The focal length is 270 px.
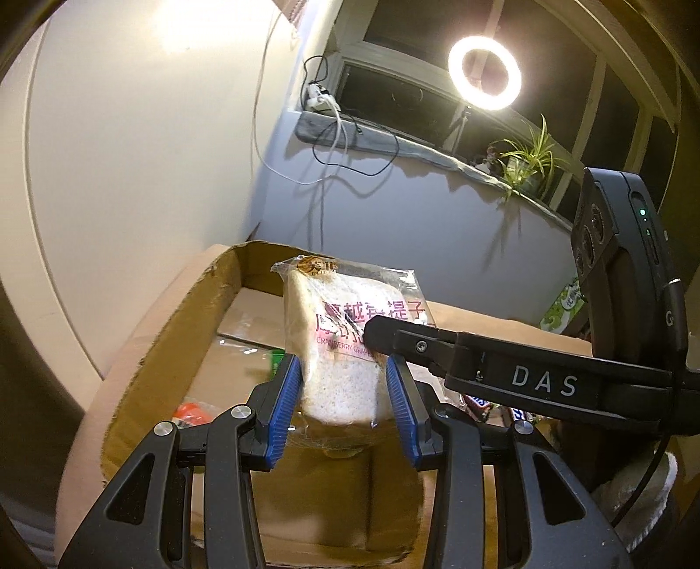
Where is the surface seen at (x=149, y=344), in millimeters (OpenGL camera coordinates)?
(-184, -50, -200)

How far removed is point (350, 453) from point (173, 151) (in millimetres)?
319

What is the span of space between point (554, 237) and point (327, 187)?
2.553ft

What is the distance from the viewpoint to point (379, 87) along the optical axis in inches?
42.13

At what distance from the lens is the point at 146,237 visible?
0.694ft

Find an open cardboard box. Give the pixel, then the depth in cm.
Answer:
(175,350), 16.1 cm

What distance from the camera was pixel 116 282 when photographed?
0.17m

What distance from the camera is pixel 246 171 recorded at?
467 millimetres

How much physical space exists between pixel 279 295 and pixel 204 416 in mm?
167

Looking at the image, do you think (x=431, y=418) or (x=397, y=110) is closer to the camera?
(x=431, y=418)

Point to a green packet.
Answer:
[276, 360]

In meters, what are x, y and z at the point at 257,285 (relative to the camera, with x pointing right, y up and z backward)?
(-0.097, 0.007, -0.290)

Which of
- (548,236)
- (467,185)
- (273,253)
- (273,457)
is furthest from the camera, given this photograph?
(548,236)

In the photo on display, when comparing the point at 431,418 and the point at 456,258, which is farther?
the point at 456,258

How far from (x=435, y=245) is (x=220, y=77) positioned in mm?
685

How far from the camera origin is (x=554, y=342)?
15.58 inches

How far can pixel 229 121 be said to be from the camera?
30.6 cm

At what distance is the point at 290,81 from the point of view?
19.22 inches

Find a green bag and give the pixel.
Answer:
[564,306]

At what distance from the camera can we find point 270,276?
286 millimetres
